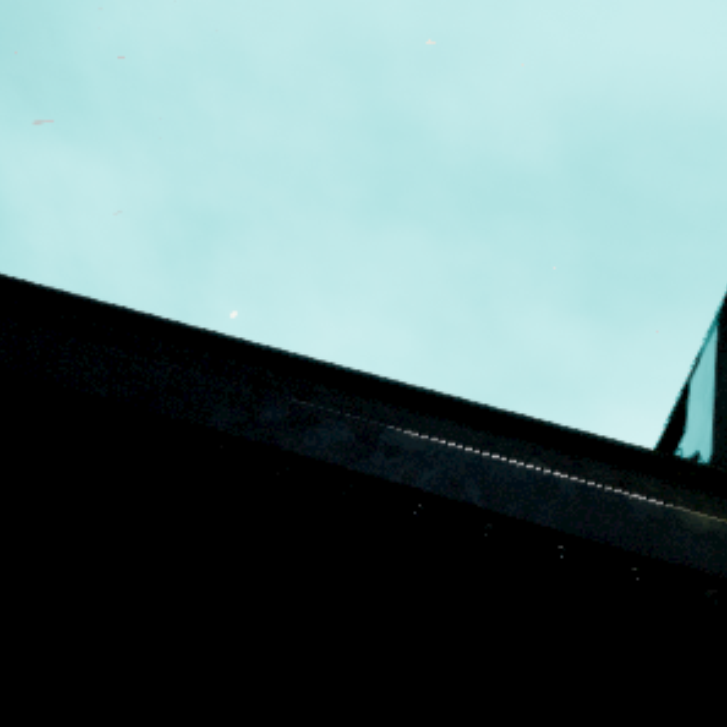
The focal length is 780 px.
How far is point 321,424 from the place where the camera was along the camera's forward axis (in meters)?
1.26

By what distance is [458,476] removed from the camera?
119 cm

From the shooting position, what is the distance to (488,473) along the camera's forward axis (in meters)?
1.19

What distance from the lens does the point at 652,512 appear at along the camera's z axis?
114 centimetres

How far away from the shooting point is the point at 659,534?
112cm

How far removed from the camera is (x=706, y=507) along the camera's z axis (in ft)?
3.96
